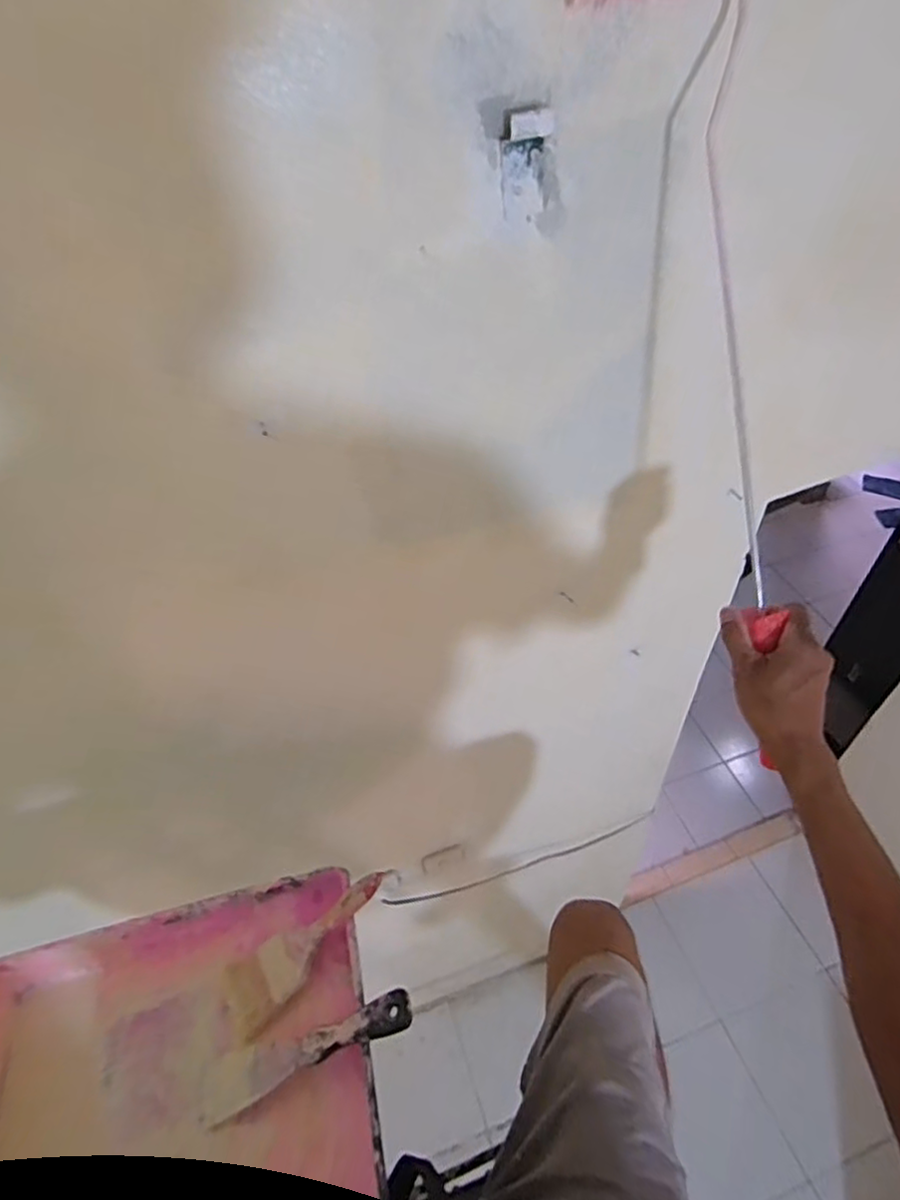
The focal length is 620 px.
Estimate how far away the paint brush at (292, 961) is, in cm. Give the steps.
Edges: (381, 872), (235, 1038)
Real span parallel to the image plane: about 21.0 cm
Span in the image = sqrt((381 - 235)^2 + (1038 - 872)^2) = 221 px
Depth = focal length * real span / span in the image = 620 * 21.0 / 221 = 58.9 cm
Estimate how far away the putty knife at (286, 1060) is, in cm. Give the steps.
Edges: (205, 1101), (408, 995)
Real span parallel to the image plane: about 19.7 cm
Span in the image = sqrt((408 - 205)^2 + (1101 - 995)^2) = 229 px
Depth = focal length * real span / span in the image = 620 * 19.7 / 229 = 53.3 cm
